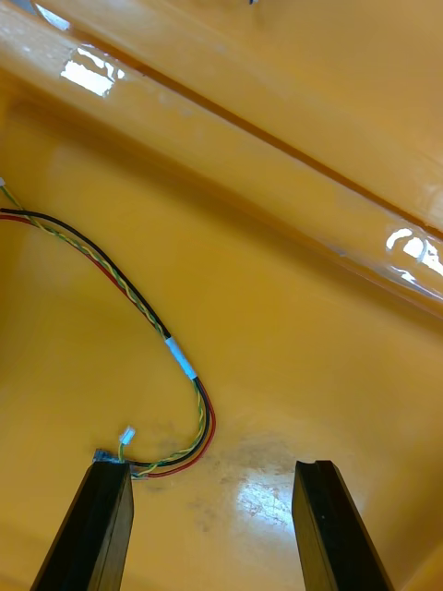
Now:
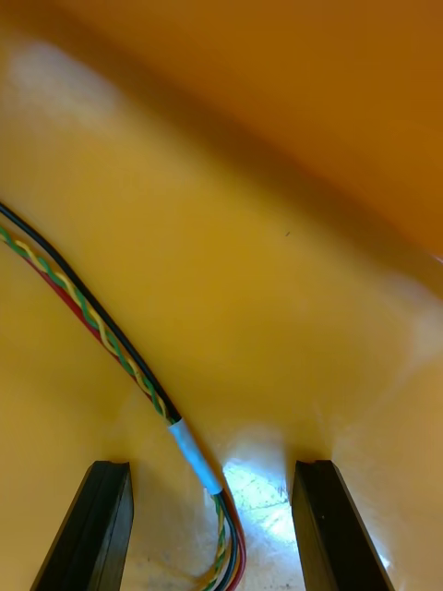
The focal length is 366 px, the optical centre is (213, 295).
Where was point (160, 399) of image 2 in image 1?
[159, 325]
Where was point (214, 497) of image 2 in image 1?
[193, 381]
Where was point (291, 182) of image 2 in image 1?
[215, 208]
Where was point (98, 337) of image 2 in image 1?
[125, 293]
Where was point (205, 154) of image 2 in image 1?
[173, 198]
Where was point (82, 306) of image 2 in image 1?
[117, 278]
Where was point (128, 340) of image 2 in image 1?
[141, 294]
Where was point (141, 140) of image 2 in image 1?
[141, 193]
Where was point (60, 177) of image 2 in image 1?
[102, 213]
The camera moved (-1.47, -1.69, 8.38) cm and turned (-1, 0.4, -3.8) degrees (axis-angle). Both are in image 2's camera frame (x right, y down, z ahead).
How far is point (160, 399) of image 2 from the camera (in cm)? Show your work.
Match in image 1: (159, 325)
Lens distortion: small
Corrected for the turn = (159, 325) rotated by (1, -0.4, 3.8) degrees = (155, 315)
Disparity in y = 315 - 399 = -84 px
Pixels from centre = 315 - 295 = 20 px
Depth = (focal length * move down - pixels from centre * move ahead) / disparity = (366 * (-1.69) - 20 * 8.38) / (-84) = (-618.54 - 167.6) / (-84) = -786.14 / (-84) = 9.4 cm
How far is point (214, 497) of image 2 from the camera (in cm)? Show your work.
Match in image 1: (193, 381)
Lens distortion: small
Corrected for the turn = (193, 381) rotated by (1, -0.4, 3.8) degrees = (185, 373)
Disparity in y = 373 - 497 = -124 px
Pixels from centre = 373 - 295 = 78 px
Depth = (focal length * move down - pixels from centre * move ahead) / disparity = (366 * (-1.69) - 78 * 8.38) / (-124) = (-618.54 - 653.64) / (-124) = -1272.18 / (-124) = 10.3 cm
